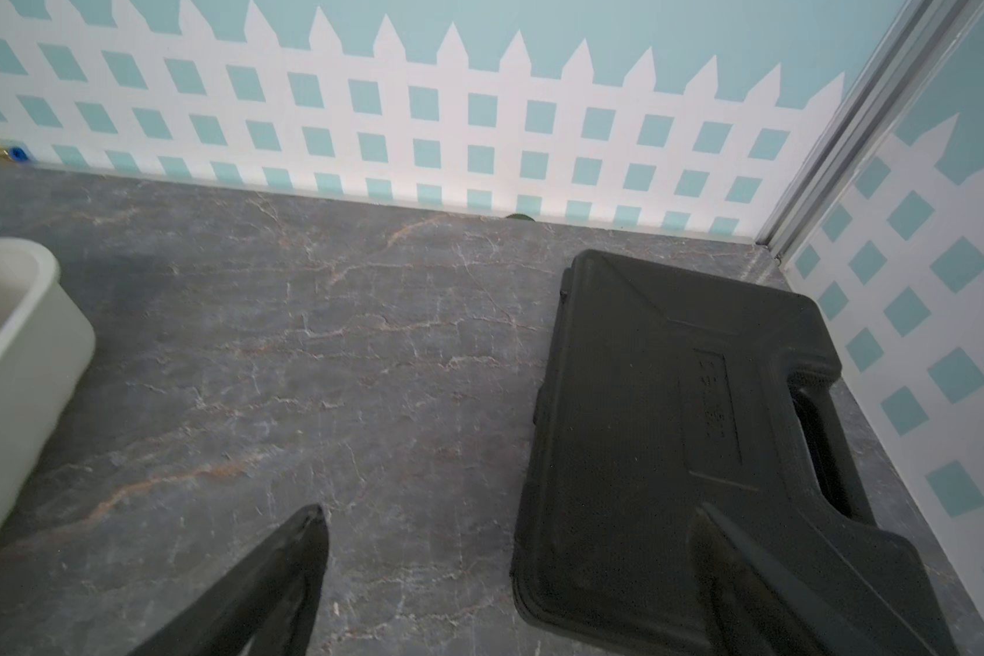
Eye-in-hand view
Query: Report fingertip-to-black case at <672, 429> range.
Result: 6.0 inches.
